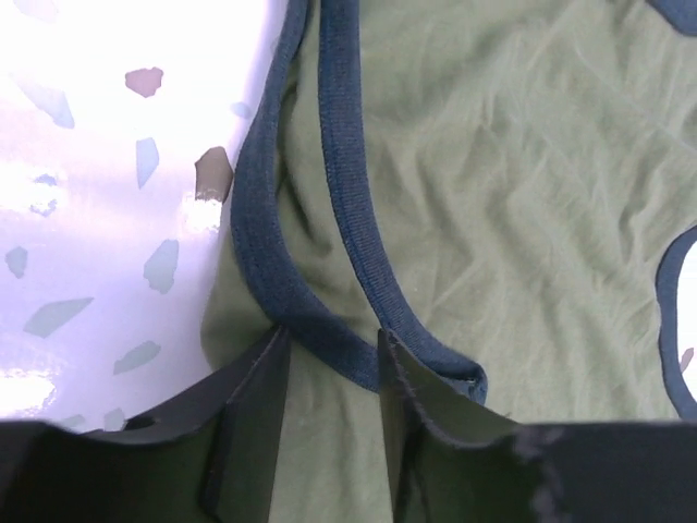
In the comparison between the spot at pixel (435, 413) and the spot at pixel (512, 70), the closer to the camera is the spot at pixel (435, 413).
Relative to the camera, the spot at pixel (354, 410) sits at a depth of 17.4cm.
Taking the spot at pixel (278, 220) as the reference, the spot at pixel (521, 153) is farther away by 5.1cm.
The spot at pixel (104, 72) lies at roughly 12.2cm from the camera.
Looking through the camera, the spot at pixel (523, 174) is about 19.9cm away.
